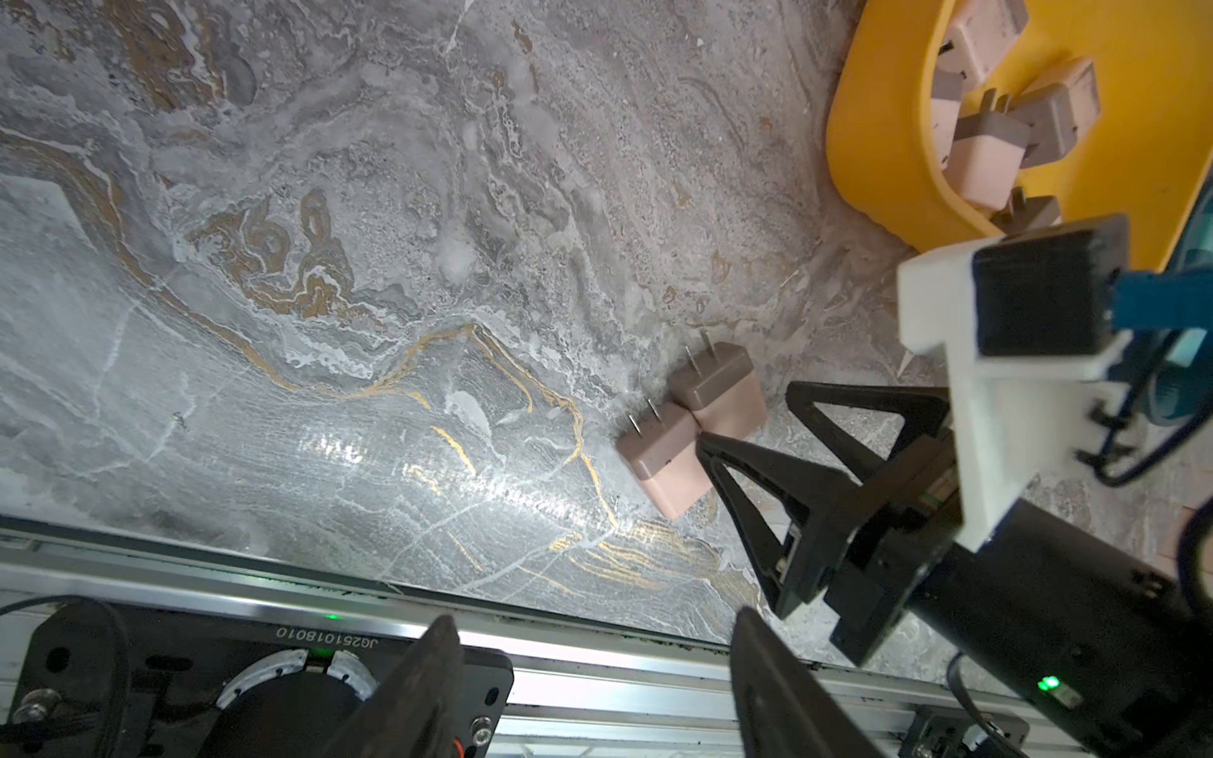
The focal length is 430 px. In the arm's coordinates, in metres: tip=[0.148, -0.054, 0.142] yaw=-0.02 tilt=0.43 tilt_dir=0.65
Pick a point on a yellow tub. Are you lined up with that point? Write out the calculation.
Yellow tub: at (878, 164)
Where the gripper would land: (508, 442)
Gap right in the picture ≈ 0.174 m
Gap up in the picture ≈ 0.125 m
Picture right, in the arm's axes = (cos(yaw), sin(yaw)) = (cos(-0.02), sin(-0.02)) = (1.000, -0.020)
Picture up, in the arm's axes = (-sin(yaw), cos(yaw)) = (0.020, 1.000)
Move = gap right * picture right + gap up * picture up = 0.174 * (1.000, -0.020) + 0.125 * (0.020, 1.000) = (0.176, 0.122) m
Goal = tip + move = (0.148, -0.054) + (0.176, 0.122) = (0.324, 0.068) m
Distance to move = sqrt(0.176^2 + 0.122^2) = 0.214 m
Lined up (within 0.02 m)? 0.214 >= 0.02, so no
